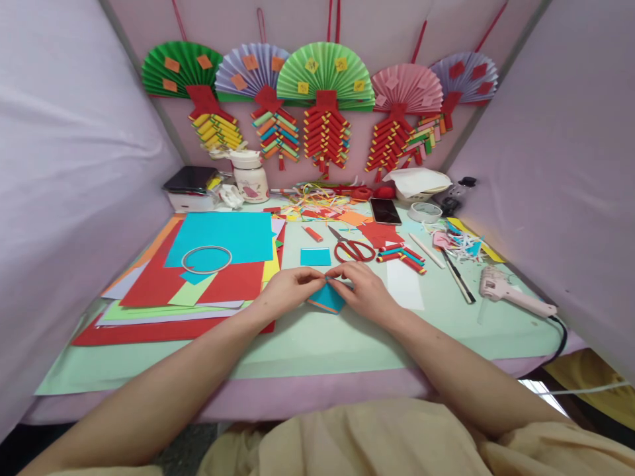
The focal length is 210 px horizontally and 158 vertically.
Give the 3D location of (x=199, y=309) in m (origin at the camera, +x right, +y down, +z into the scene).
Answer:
(-0.184, 0.149, 0.344)

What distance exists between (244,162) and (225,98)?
0.531 ft

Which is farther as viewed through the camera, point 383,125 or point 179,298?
point 383,125

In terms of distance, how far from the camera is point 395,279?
1.354ft

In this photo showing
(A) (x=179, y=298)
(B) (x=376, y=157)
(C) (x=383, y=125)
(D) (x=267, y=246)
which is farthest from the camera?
(B) (x=376, y=157)

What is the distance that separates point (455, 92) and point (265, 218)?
58.1 cm

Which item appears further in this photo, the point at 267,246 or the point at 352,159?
the point at 352,159

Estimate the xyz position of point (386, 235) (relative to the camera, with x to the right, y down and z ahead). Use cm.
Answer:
(17.4, -0.8, 52.6)

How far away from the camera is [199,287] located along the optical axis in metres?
0.381

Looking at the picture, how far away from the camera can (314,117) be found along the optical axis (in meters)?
0.476

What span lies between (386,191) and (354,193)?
0.319 feet

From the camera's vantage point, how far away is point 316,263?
1.431 feet

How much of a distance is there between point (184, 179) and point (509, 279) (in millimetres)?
861

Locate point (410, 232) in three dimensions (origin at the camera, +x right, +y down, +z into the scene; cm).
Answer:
(24.7, -1.8, 54.5)

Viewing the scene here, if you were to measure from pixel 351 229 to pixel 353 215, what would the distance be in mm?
75

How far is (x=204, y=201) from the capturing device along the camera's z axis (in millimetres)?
543

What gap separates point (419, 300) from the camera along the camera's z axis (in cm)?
37.7

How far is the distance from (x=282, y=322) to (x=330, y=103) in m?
0.574

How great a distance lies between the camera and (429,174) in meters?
0.608

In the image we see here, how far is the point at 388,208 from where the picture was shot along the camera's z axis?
689mm

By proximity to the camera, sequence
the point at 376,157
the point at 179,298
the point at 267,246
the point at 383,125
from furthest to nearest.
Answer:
the point at 376,157, the point at 383,125, the point at 267,246, the point at 179,298

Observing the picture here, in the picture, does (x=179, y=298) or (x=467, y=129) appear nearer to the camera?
(x=179, y=298)

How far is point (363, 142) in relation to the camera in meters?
0.564
